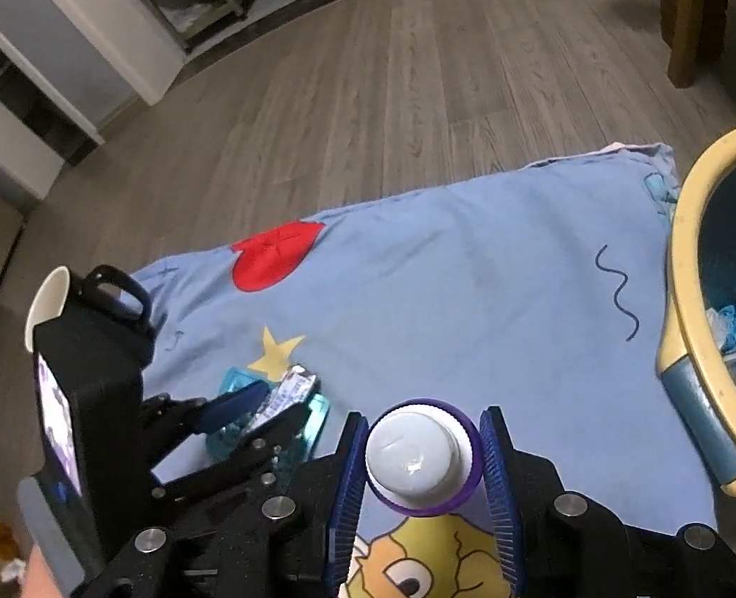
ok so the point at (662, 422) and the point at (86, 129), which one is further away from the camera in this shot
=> The point at (86, 129)
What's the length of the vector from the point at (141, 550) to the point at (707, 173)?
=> ~0.294 meters
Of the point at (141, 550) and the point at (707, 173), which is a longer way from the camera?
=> The point at (707, 173)
